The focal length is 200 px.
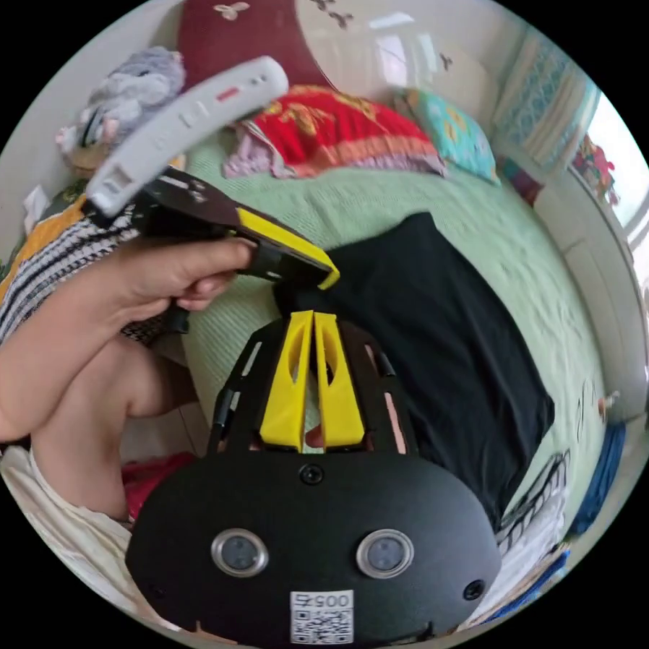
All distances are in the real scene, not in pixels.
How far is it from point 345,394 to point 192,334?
0.716ft

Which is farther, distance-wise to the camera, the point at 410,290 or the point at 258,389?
the point at 410,290

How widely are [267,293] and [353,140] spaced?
387mm

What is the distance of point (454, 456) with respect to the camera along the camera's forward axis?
17.2 cm

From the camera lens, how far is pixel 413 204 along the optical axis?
333 mm

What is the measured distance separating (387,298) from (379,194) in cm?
24.0

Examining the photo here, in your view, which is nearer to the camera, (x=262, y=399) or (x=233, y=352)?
(x=262, y=399)

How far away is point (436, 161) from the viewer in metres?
0.389

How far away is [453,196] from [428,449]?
0.552m

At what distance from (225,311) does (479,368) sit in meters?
0.321

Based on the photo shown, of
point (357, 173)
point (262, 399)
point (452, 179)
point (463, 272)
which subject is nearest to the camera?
point (262, 399)

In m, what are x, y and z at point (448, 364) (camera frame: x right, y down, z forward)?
(0.143, 0.047, 0.205)

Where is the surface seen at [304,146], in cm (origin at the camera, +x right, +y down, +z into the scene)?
(-3.6, -33.7, 29.1)

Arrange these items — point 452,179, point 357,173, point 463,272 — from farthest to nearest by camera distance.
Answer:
point 452,179
point 357,173
point 463,272

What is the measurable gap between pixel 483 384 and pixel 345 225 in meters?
0.290

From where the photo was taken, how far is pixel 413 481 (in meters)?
0.042

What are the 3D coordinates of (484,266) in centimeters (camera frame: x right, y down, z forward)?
(30.5, -10.8, 30.2)

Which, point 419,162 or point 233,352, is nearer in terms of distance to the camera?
point 233,352

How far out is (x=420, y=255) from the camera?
24.2cm

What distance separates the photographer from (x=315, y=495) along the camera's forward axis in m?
0.041

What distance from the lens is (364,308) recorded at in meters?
0.205

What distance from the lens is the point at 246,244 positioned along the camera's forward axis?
10.9 centimetres

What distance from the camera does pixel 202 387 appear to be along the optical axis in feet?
0.657
